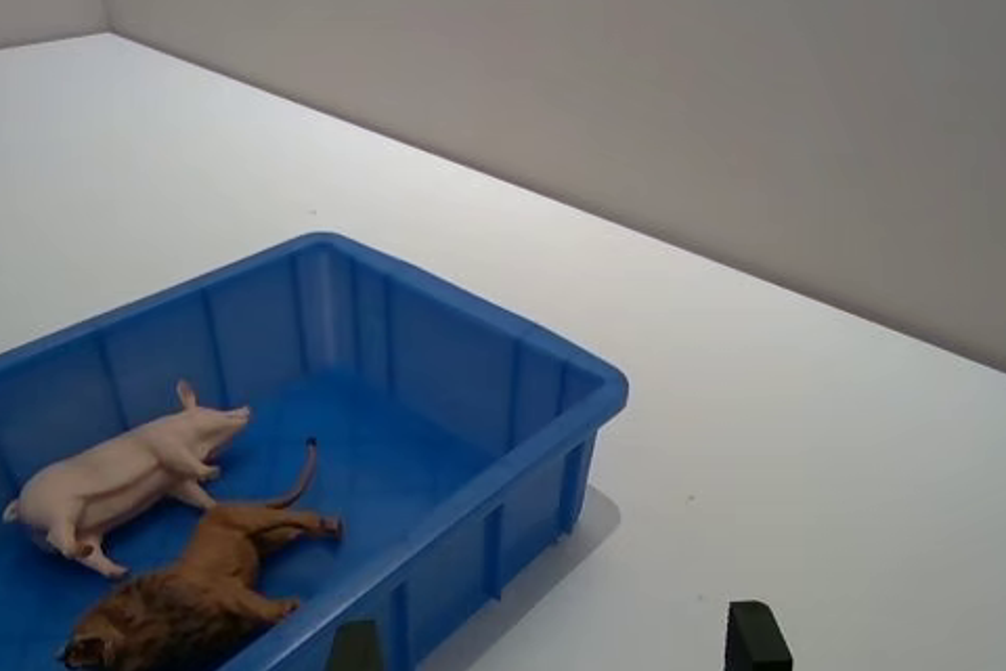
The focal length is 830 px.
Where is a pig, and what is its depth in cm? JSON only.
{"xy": [122, 479], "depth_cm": 30.9}
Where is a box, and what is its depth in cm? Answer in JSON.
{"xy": [495, 498], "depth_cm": 26.3}
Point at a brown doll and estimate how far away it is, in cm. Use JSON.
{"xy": [189, 592], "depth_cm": 26.7}
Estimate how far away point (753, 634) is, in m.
0.162
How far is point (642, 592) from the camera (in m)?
0.326
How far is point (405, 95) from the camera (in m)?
0.657
